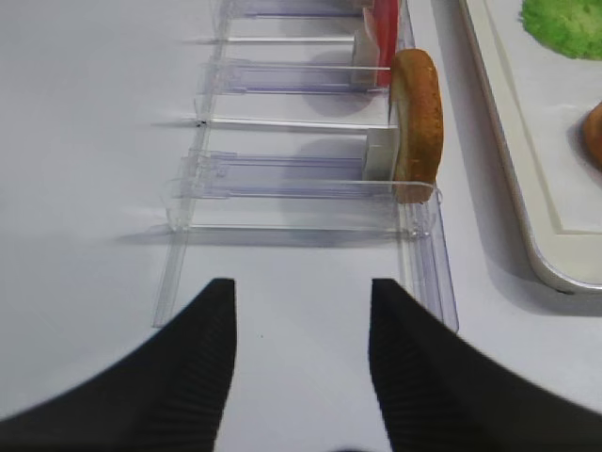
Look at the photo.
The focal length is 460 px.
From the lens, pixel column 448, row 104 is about 15.6 inches away.
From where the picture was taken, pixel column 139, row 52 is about 17.3 inches away.
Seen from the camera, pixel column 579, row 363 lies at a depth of 10.7 inches.
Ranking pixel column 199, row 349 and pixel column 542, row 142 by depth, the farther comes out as pixel column 542, row 142.
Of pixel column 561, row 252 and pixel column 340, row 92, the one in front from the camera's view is pixel column 561, row 252.
